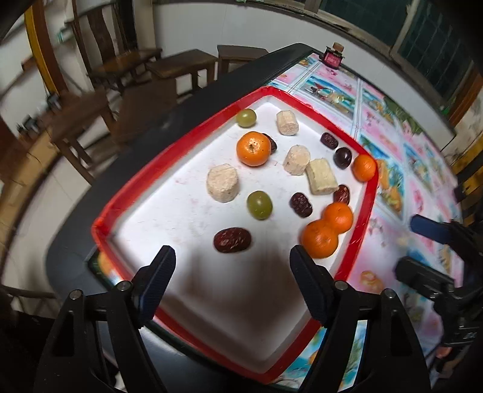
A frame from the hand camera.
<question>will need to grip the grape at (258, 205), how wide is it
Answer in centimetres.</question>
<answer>2.3cm wide.</answer>
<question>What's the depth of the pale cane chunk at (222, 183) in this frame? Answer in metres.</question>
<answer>Close to 0.167m.</answer>
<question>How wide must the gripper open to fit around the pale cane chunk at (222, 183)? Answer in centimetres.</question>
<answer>That'd be about 3.1cm.</answer>
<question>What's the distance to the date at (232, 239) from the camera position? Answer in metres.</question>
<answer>The depth is 0.153m.</answer>
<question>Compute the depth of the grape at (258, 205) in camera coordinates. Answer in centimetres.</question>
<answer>I'd estimate 16.4cm.</answer>
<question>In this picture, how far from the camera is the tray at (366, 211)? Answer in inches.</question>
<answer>About 6.9in from the camera.</answer>
